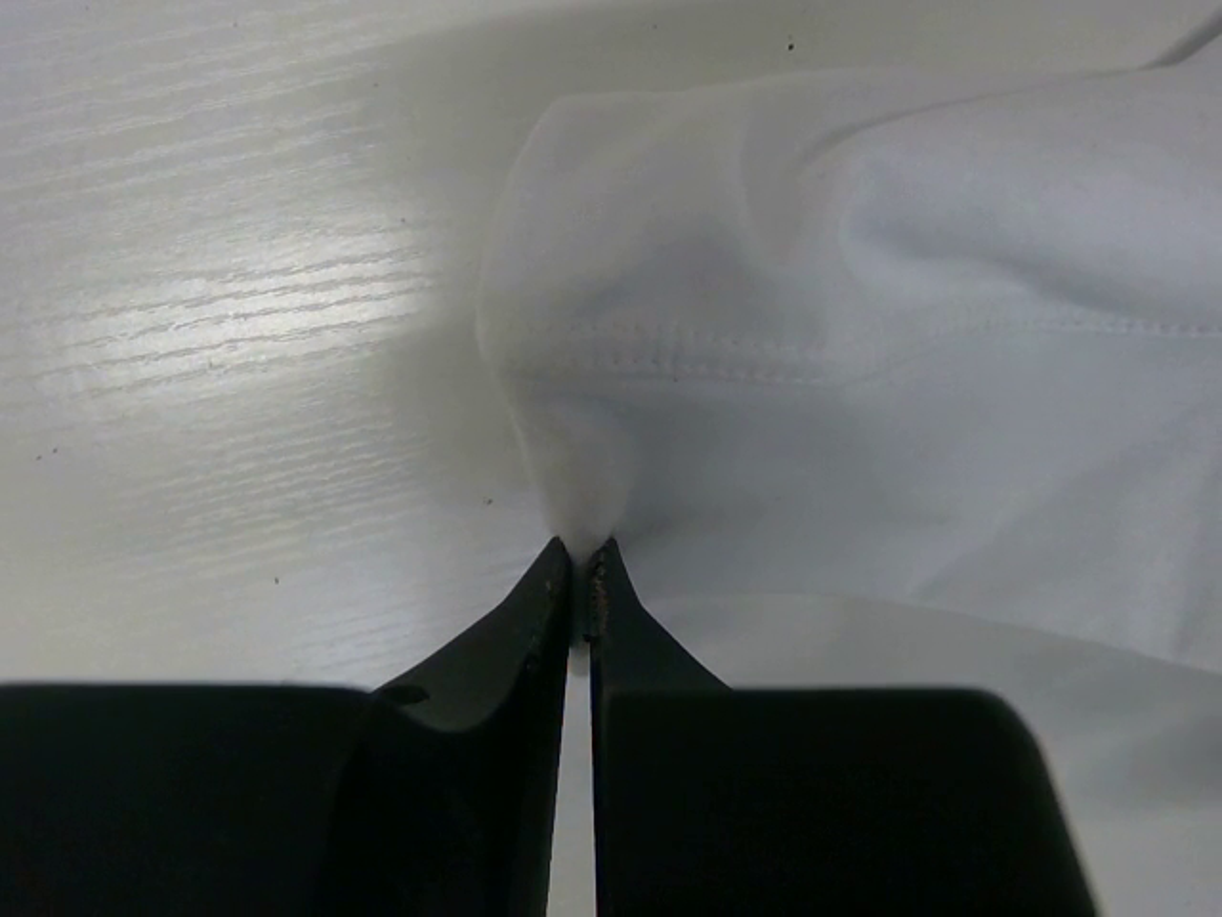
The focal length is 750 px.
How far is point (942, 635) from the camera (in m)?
0.212
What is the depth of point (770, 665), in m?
0.206
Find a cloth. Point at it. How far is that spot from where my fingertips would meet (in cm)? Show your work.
Where the fingertips would meet: pixel (580, 549), depth ≈ 14.9 cm
Cloth: pixel (837, 333), depth ≈ 16.5 cm
Ahead = object depth - fingertip depth = 16.5 - 14.9 = 1.6 cm
Right of the fingertips ≈ 5.6 cm
Down from the fingertips ≈ -4.6 cm
Distance = √(ahead² + right² + down²) = √(1.6² + 5.6² + (-4.6)²) = 7.4 cm
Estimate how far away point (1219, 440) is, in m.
0.196
